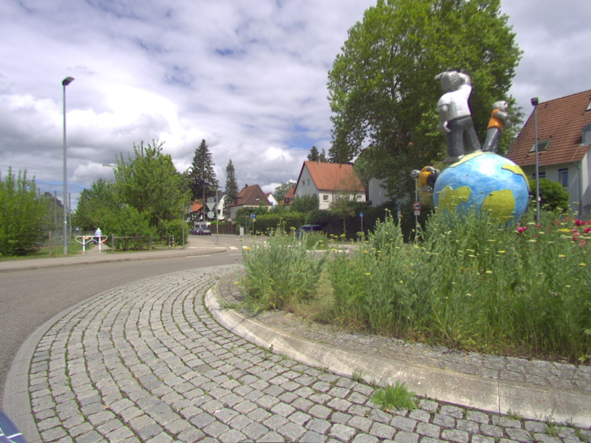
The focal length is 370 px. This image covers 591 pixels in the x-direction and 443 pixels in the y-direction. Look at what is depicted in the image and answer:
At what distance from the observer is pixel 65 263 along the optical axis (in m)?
14.6

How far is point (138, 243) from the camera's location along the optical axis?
21.0m

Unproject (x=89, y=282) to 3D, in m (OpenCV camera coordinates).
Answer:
(-5.75, 1.66, 10.00)

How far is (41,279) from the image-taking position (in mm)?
10529

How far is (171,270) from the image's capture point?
13.0 meters

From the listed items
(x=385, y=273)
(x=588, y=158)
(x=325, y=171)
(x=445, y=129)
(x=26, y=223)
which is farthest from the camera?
(x=325, y=171)

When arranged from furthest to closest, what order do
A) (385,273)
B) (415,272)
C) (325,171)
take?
(325,171)
(385,273)
(415,272)

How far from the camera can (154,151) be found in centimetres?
2338

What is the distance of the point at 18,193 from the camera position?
51.8 feet

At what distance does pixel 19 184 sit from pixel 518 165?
18.8m

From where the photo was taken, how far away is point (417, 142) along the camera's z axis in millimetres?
32694

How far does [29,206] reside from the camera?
15.3 metres

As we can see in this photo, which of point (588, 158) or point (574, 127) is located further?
point (574, 127)

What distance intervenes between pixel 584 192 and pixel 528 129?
818cm

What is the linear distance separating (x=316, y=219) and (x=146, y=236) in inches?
1009

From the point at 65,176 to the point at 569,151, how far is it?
1255 inches

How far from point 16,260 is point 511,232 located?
17744mm

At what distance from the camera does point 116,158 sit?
2138cm

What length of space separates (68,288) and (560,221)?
10.2m

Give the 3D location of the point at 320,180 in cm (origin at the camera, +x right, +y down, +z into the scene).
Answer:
(403, -635, 5945)

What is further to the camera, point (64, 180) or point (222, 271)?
point (64, 180)

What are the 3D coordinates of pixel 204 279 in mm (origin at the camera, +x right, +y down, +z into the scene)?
(-2466, 1534, 9886)

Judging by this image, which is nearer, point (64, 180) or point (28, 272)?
point (28, 272)
